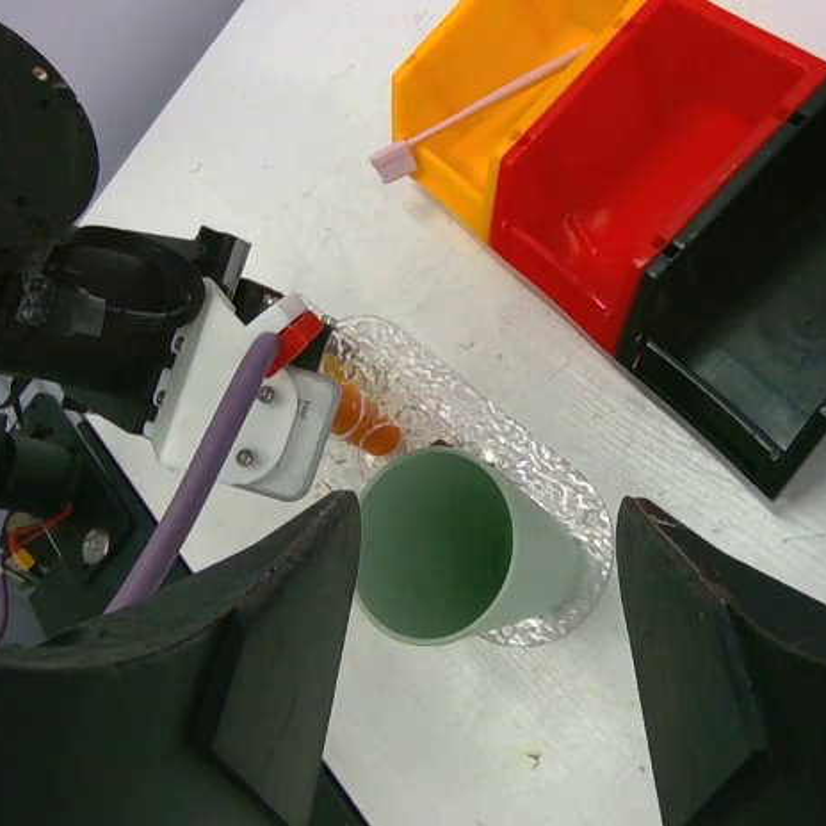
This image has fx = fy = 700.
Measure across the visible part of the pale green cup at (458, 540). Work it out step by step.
Actual size ≈ 8.5 cm
Opposite edges: (430, 449), (486, 629)
Apparent size = √((486 − 430)² + (629 − 449)²) = 189 px
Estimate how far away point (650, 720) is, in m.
0.117
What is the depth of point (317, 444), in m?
0.219
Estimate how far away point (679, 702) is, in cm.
10.1
